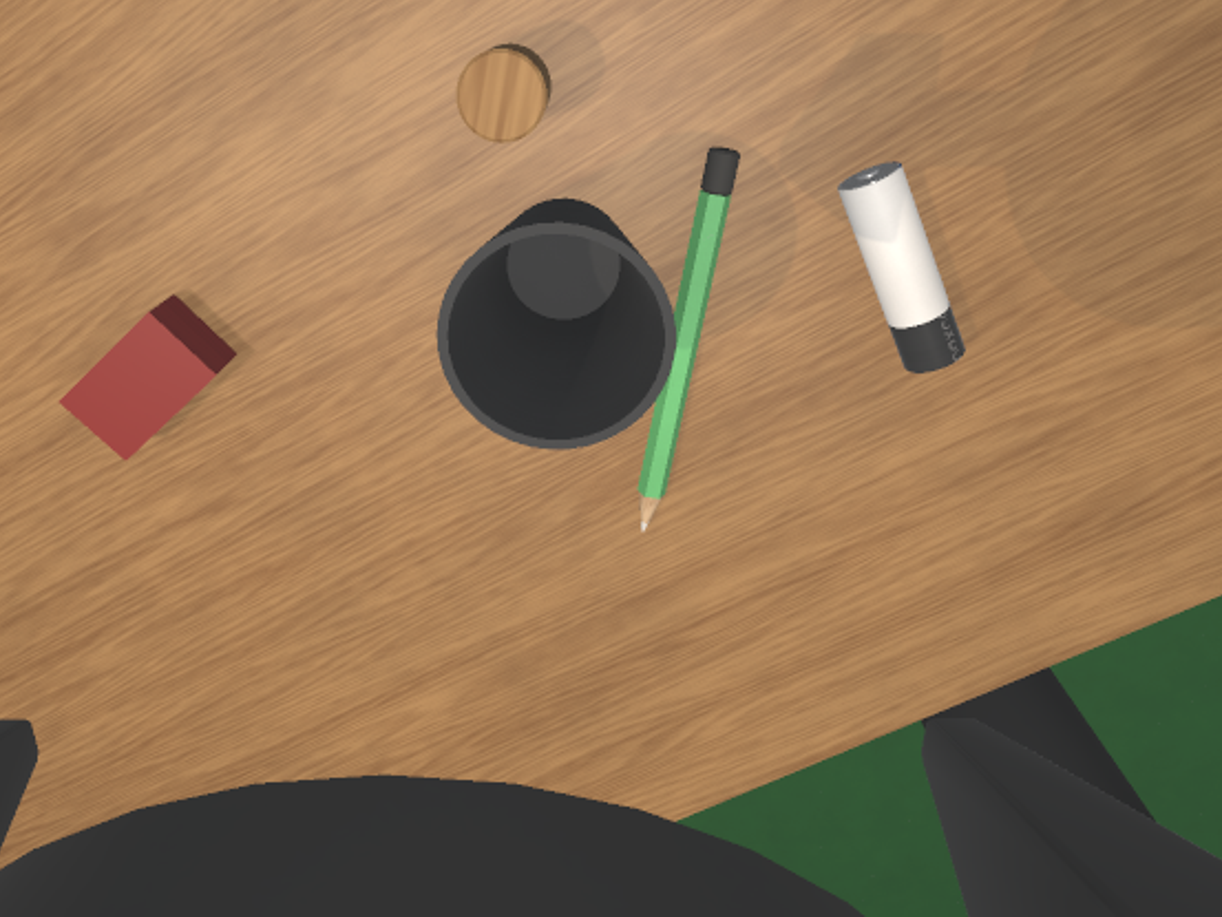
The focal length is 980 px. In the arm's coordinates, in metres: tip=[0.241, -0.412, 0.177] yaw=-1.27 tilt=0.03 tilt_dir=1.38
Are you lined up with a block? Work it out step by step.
Block: at (149, 376)
Spot straight below the gripper: (550, 256)
Offset right in the picture ≈ -0.140 m
Offset up in the picture ≈ -0.039 m
Picture right, in the arm's axes = (cos(yaw), sin(yaw)) = (cos(-1.27), sin(-1.27)) = (0.296, -0.955)
Picture up, in the arm's axes = (-sin(yaw), cos(yaw)) = (0.955, 0.296)
Move = offset right · picture right + offset up · picture up = -0.140 · (0.296, -0.955) + (-0.039) · (0.955, 0.296) = (-0.079, 0.122) m
New position = tip + move = (0.241, -0.412) + (-0.079, 0.122) = (0.162, -0.290) m
Length of the move = √((-0.079)² + 0.122²) = 0.145 m
Lined up (within 0.02 m)? 0.145 ≥ 0.02, so no
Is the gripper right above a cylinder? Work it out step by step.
Cylinder: at (504, 93)
Spot straight below the gripper: (550, 256)
Offset right in the picture ≈ -0.012 m
Offset up in the picture ≈ 0.057 m
Picture right, in the arm's axes = (cos(yaw), sin(yaw)) = (cos(-1.27), sin(-1.27)) = (0.296, -0.955)
Picture up, in the arm's axes = (-sin(yaw), cos(yaw)) = (0.955, 0.296)
Move = offset right · picture right + offset up · picture up = -0.012 · (0.296, -0.955) + 0.057 · (0.955, 0.296) = (0.051, 0.028) m
New position = tip + move = (0.241, -0.412) + (0.051, 0.028) = (0.292, -0.384) m
Length of the move = √(0.051² + 0.028²) = 0.058 m
Lined up (within 0.02 m)? 0.058 ≥ 0.02, so no
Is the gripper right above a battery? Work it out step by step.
Battery: at (902, 268)
Spot straight below the gripper: (550, 256)
Offset right in the picture ≈ 0.116 m
Offset up in the picture ≈ 0.001 m
Picture right, in the arm's axes = (cos(yaw), sin(yaw)) = (cos(-1.27), sin(-1.27)) = (0.296, -0.955)
Picture up, in the arm's axes = (-sin(yaw), cos(yaw)) = (0.955, 0.296)
Move = offset right · picture right + offset up · picture up = 0.116 · (0.296, -0.955) + 0.001 · (0.955, 0.296) = (0.035, -0.110) m
New position = tip + move = (0.241, -0.412) + (0.035, -0.110) = (0.276, -0.522) m
Length of the move = √(0.035² + (-0.110)²) = 0.115 m
Lined up (within 0.02 m)? 0.115 ≥ 0.02, so no
